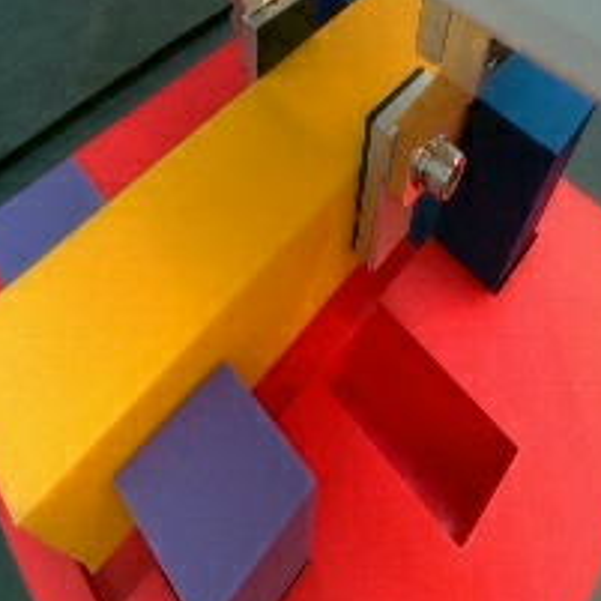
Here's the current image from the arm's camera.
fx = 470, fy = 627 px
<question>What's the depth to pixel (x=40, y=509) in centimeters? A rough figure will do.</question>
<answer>8 cm</answer>
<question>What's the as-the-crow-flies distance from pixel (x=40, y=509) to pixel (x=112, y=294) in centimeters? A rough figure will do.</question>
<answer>3 cm</answer>
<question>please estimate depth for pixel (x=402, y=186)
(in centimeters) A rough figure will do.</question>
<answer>11 cm</answer>
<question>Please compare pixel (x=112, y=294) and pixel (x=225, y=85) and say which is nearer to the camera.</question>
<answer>pixel (x=112, y=294)</answer>
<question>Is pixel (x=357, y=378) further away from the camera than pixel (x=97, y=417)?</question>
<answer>yes</answer>
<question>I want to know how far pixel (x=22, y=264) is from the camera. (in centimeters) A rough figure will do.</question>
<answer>12 cm</answer>
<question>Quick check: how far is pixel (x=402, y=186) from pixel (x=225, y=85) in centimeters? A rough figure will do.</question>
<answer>15 cm</answer>
